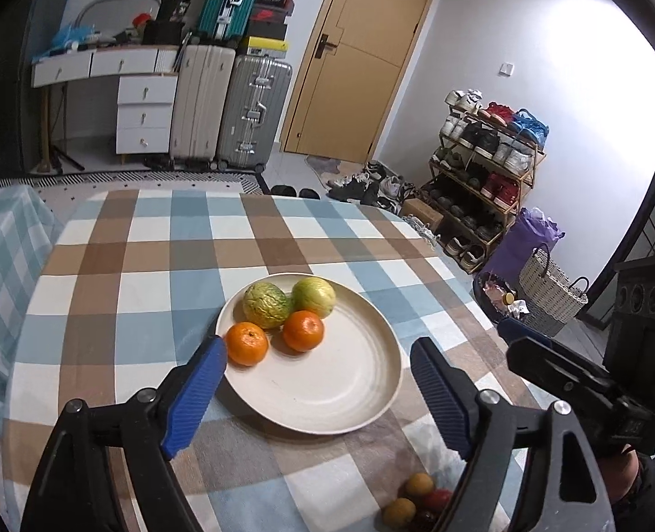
For the point at [303, 450] versus the point at [272, 104], closer to the camera is the point at [303, 450].
The real-world distance between the point at [303, 450] and the point at [501, 135] is approximately 2.04 m.
Of the point at [498, 97] and the point at [391, 156], the one with the larger depth is the point at [391, 156].
The range from the camera to the point at [120, 89] is 1.14 m.
The distance of the point at [498, 97] from the point at [391, 156] is about 1.41 m.
Between the point at [501, 135] and the point at [524, 285], the one that comes first in depth is the point at [524, 285].
